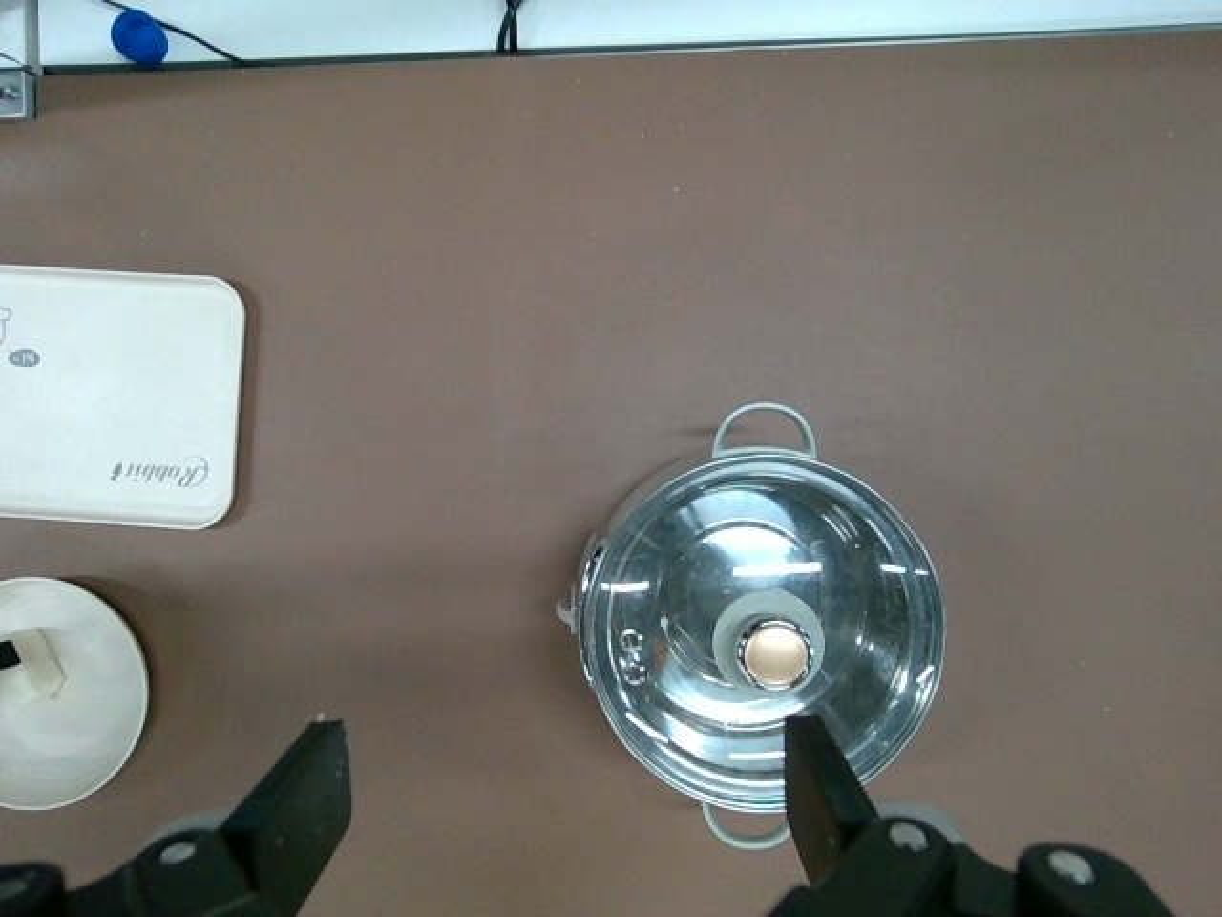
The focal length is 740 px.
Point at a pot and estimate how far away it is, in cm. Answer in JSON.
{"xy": [676, 616], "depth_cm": 59.8}
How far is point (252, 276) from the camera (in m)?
0.642
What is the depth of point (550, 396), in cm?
63.3
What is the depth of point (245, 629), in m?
0.644
